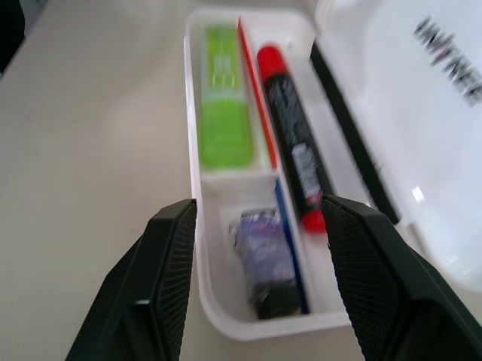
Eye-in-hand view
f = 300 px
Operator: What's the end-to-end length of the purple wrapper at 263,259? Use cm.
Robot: 5.0
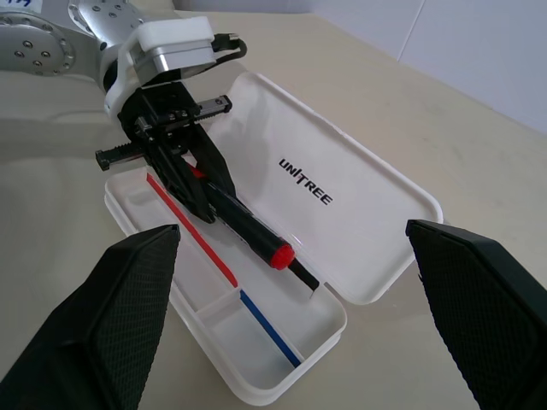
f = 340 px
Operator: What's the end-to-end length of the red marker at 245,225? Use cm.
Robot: 9.0
